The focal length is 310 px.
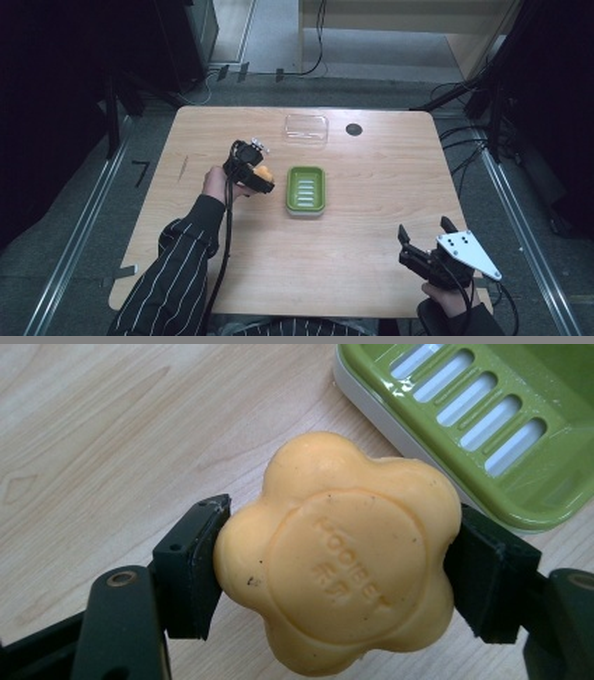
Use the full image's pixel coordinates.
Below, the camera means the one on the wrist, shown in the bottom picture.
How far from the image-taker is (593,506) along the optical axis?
6.09 inches

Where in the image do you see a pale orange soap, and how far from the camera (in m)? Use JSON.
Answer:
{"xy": [339, 554], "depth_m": 0.065}

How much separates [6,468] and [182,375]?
10.7 cm

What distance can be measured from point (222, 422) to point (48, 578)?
0.394 feet

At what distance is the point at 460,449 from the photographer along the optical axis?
12.2 centimetres

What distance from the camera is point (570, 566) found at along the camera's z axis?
0.496ft

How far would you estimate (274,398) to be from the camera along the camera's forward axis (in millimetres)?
167

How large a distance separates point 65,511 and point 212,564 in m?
0.13

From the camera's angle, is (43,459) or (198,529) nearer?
(198,529)

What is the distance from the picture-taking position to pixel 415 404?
0.12 metres

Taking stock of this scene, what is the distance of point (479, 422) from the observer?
5.93 inches

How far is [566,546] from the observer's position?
0.501 feet

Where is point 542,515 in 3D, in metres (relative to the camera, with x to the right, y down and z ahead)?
(0.096, 0.001, 0.118)

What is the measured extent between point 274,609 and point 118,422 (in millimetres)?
152

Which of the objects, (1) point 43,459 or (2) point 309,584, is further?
(1) point 43,459

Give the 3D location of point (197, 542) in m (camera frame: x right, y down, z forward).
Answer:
(-0.024, 0.007, 0.072)

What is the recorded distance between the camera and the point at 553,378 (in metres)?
0.15

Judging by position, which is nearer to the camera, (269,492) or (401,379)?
(269,492)
